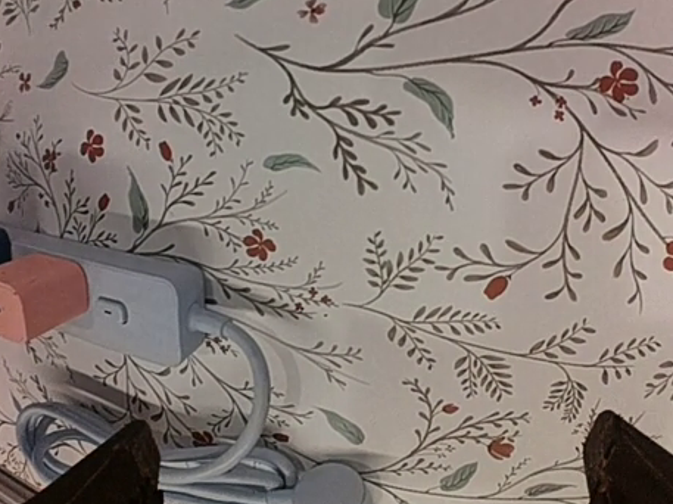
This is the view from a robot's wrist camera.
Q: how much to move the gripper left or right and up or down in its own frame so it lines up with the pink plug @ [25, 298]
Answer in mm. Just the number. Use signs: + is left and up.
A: (141, -24)
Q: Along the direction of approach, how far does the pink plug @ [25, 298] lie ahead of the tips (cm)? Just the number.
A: 8
